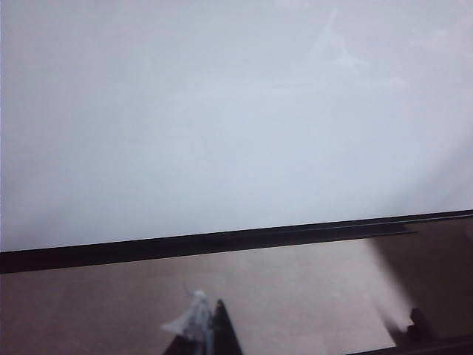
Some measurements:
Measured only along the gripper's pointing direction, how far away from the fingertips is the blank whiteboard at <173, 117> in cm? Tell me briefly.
Roughly 31.1 centimeters.
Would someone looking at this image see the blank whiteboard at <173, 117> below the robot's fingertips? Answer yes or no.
No.
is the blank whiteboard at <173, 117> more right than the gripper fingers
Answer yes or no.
No
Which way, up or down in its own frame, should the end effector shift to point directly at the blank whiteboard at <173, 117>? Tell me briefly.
Shift down.
